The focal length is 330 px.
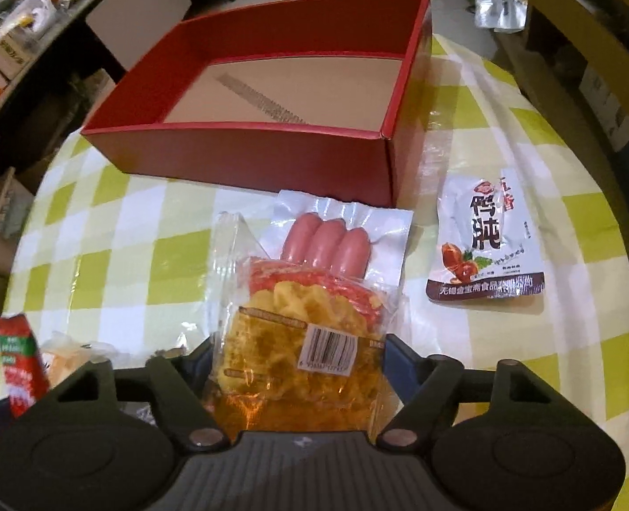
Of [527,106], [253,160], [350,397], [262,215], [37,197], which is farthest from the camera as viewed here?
[37,197]

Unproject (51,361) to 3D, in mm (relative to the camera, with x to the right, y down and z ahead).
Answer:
(-192, 77, 175)

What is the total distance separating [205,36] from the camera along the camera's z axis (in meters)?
0.307

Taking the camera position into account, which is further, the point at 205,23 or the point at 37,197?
the point at 37,197

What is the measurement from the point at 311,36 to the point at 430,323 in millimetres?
287

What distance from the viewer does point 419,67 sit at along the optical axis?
18.7cm

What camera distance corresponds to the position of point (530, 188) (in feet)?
0.637

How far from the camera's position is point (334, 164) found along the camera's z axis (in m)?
0.177

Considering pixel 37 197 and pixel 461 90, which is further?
pixel 37 197

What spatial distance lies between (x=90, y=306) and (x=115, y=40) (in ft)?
2.264

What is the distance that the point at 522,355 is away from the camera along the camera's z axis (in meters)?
0.152

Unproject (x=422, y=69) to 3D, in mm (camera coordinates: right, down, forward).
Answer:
(79, -135, 203)

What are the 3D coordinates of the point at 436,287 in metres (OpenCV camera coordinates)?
(0.068, 0.017, 0.175)

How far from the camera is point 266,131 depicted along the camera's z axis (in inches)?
6.62

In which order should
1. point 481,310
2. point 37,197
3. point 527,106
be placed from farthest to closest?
point 37,197 → point 527,106 → point 481,310

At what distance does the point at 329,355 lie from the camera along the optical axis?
0.120 metres

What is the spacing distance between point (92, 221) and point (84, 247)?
0.030 metres

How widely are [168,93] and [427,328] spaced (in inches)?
13.85

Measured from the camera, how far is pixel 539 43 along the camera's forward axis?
395 millimetres

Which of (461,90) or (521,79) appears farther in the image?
(521,79)

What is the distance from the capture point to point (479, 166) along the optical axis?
203 mm

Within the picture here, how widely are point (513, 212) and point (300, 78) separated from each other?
0.227 meters

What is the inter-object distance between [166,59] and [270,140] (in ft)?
0.805
